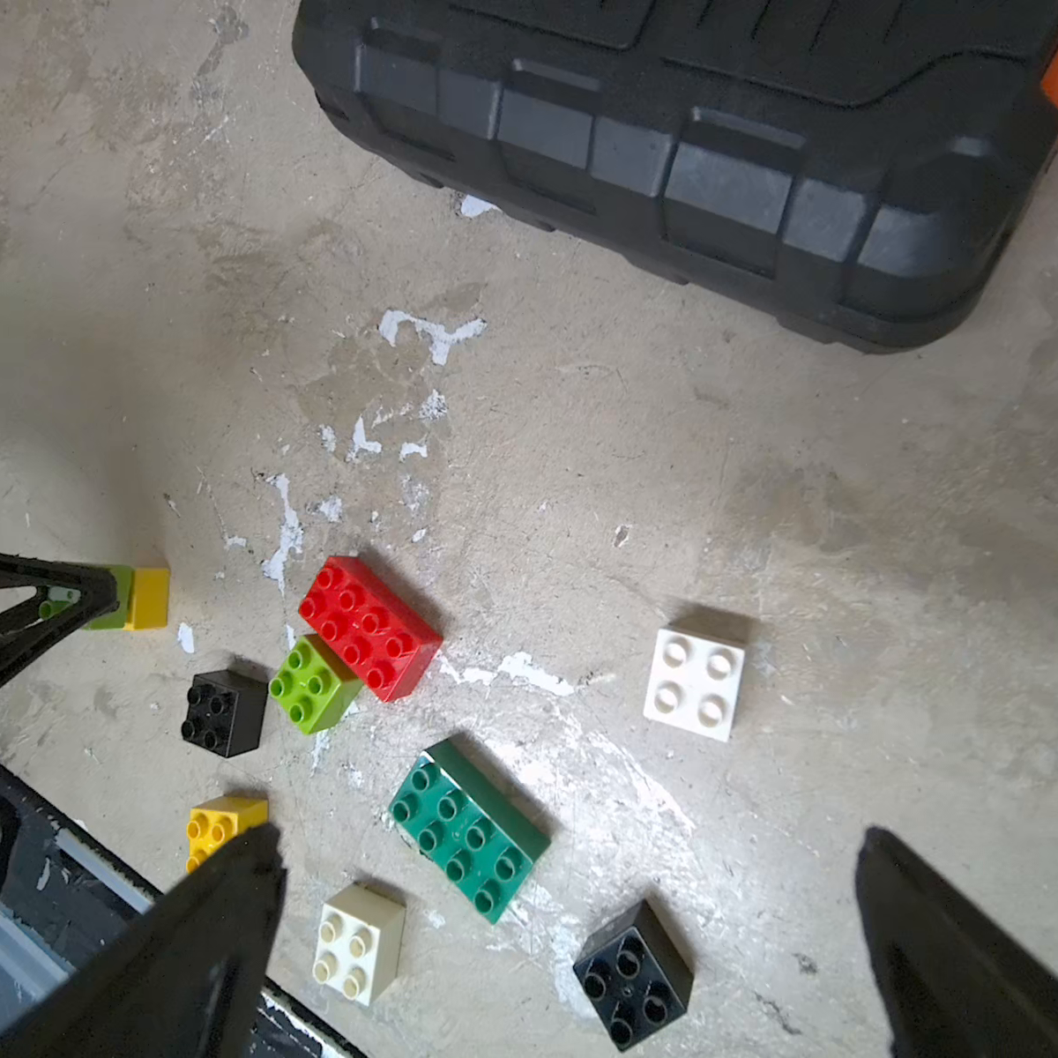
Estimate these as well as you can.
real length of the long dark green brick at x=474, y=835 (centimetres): 6.3
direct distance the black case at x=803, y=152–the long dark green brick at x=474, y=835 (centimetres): 25.0
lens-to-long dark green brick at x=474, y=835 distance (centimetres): 24.4
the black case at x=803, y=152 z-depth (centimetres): 16.3
